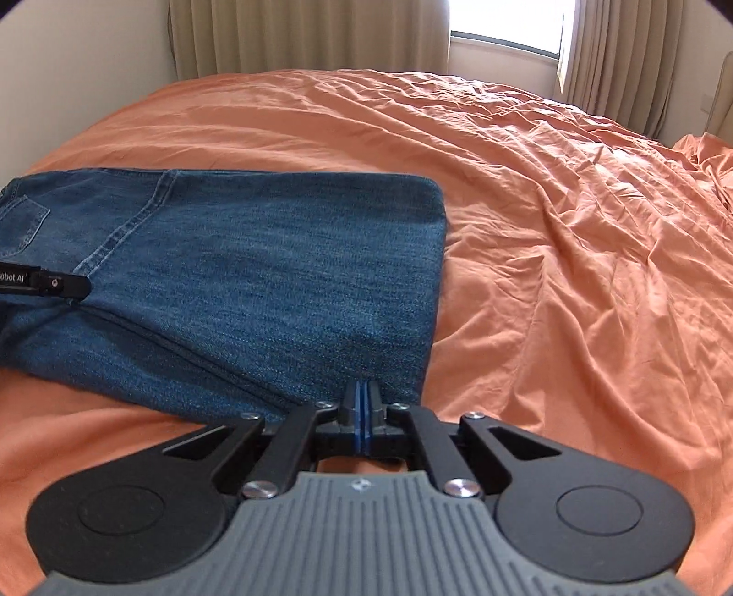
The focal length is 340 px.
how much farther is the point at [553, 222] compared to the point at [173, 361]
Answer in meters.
about 0.095 metres
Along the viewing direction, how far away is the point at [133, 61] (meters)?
about 0.990 metres
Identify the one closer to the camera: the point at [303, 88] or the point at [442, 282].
the point at [442, 282]
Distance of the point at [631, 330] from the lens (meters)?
about 0.177 metres
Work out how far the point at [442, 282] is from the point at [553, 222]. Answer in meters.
about 0.132 metres
